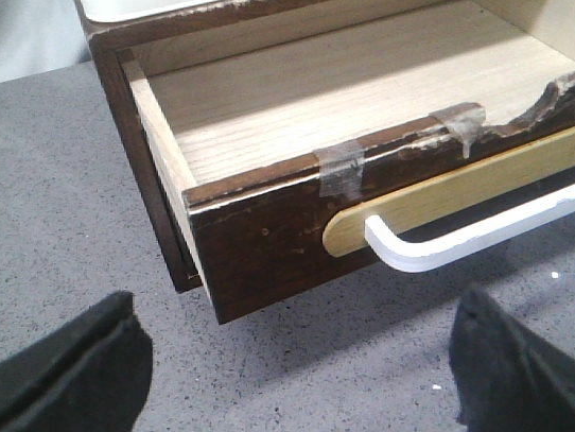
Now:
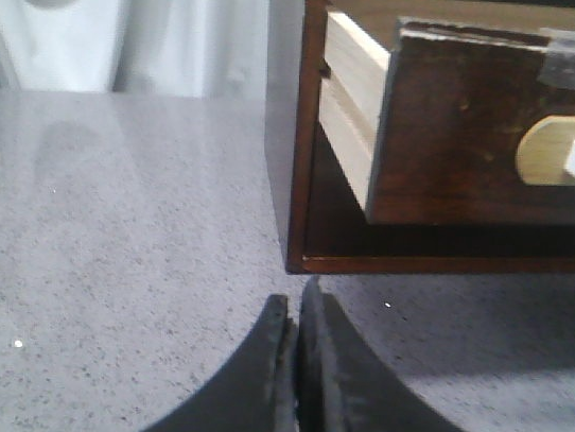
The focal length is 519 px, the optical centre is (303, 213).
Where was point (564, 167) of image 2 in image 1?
[364, 237]
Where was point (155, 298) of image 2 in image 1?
hidden
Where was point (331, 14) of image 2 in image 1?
[133, 86]
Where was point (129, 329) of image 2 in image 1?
hidden
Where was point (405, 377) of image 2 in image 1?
[294, 370]
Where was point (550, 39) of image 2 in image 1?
[320, 167]
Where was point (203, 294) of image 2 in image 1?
hidden
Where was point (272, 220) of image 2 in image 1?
[148, 229]
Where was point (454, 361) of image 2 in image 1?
[332, 338]
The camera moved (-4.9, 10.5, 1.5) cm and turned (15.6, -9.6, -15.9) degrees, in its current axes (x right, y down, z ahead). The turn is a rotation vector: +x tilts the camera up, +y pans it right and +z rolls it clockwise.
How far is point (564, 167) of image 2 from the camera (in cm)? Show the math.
In image 1: (364, 237)
Lens distortion: small
With the camera's turn undone = (364, 237) rotated by (-15.6, 9.6, 15.9) degrees = (430, 417)
Disparity in y = 417 - 167 = 250 px
Pixels from centre = 417 - 213 = 204 px
Depth = (focal length · move down - pixels from centre · move ahead) / disparity = (519 · 10.5 - 204 · 1.5) / 250 = (5449.5 - 306) / 250 = 5143.5 / 250 = 20.6 cm
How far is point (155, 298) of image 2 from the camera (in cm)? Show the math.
In image 1: hidden, so can't triangulate
Depth ≈ 33.6 cm
